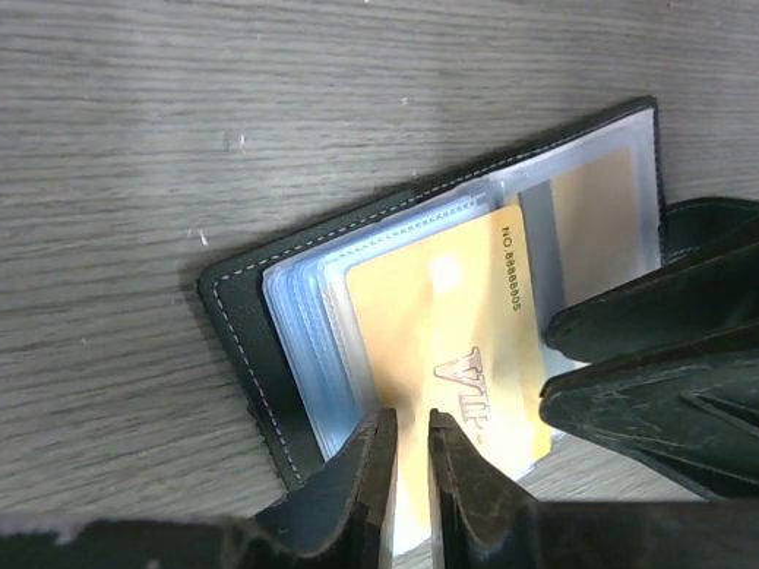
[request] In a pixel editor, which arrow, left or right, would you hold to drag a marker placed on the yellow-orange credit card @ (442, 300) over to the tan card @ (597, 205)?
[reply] right
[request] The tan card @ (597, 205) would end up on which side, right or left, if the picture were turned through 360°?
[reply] right
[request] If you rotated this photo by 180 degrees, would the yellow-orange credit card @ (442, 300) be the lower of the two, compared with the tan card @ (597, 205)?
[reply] no
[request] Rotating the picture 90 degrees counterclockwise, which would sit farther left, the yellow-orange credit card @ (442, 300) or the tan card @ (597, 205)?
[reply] the tan card
